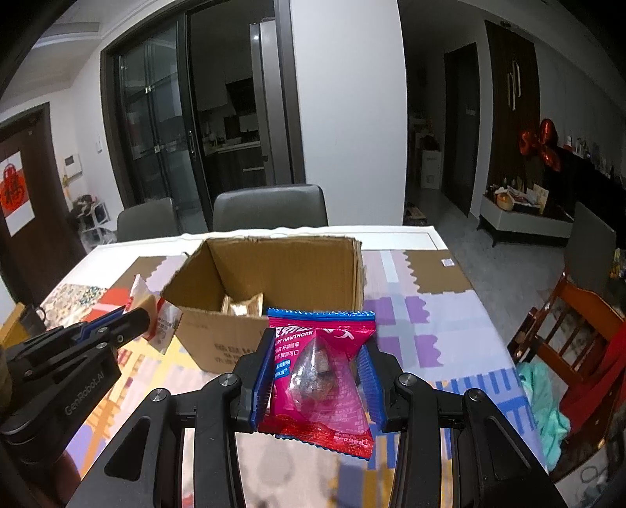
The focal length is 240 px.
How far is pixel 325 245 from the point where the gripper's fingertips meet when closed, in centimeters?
20.7

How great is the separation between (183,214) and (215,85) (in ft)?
7.998

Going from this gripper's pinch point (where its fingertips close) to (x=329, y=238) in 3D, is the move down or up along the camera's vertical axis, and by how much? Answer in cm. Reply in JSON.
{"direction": "up", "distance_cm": 7.8}

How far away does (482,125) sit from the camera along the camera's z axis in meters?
1.693

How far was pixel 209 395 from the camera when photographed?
0.063 meters

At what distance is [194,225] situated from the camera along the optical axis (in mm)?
1735

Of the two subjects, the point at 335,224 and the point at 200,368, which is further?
the point at 335,224

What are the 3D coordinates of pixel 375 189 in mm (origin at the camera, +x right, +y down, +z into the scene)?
(347, -473, 1347)

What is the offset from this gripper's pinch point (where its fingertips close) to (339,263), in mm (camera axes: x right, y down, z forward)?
(32, -44, 209)

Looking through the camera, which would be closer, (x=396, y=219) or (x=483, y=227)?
(x=396, y=219)

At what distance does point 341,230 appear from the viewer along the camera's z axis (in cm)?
66.6

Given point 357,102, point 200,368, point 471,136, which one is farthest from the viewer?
point 471,136

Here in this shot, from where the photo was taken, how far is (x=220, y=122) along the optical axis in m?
3.072

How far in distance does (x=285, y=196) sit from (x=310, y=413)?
0.690 meters

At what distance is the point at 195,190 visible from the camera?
156.1 centimetres

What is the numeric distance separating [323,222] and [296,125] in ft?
2.645

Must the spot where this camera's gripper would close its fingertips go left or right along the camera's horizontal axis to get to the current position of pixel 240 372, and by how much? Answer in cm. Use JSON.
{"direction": "left", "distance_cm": 2.9}

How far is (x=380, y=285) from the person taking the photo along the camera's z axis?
46.2cm

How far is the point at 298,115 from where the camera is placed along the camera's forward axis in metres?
1.123

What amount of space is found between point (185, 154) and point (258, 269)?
1.561m

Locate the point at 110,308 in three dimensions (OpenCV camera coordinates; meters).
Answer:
(-0.532, 0.102, 0.449)

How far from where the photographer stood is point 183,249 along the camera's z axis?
0.665 metres

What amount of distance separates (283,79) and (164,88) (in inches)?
36.32

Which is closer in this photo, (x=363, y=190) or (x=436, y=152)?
(x=363, y=190)

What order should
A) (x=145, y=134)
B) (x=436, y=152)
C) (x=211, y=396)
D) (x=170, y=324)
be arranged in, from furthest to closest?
(x=436, y=152), (x=145, y=134), (x=170, y=324), (x=211, y=396)

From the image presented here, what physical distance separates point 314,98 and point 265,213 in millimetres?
826

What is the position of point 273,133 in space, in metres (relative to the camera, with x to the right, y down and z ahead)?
(-0.277, -0.874, 1.362)
